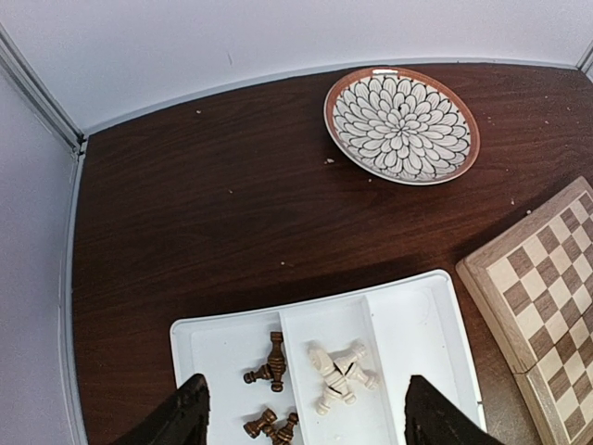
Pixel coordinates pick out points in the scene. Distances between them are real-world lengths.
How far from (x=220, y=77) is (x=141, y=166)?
191mm

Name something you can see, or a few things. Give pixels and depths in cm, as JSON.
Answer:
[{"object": "white tray", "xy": [417, 315], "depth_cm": 29.8}]

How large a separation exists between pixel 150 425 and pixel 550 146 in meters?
0.586

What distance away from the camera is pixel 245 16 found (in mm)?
362

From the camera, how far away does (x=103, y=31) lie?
30.8cm

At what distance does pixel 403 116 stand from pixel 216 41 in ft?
0.957

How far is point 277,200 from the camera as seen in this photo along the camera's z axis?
0.359 metres

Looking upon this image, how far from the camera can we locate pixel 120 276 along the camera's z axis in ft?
1.068

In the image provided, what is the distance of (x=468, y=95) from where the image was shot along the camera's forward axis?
0.434 m

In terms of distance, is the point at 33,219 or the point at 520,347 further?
the point at 33,219

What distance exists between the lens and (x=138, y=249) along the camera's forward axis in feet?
1.110

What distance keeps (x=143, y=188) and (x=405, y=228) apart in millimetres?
333

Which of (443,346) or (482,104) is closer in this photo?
(443,346)

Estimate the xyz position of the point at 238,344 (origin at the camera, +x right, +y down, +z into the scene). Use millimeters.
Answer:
(-66, 112, 291)

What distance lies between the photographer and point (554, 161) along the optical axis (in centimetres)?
38.1

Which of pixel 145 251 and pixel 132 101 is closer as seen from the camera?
pixel 145 251

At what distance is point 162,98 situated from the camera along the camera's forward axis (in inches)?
17.68

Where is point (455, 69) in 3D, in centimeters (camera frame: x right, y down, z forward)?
(26.8, -28.7, 46.1)
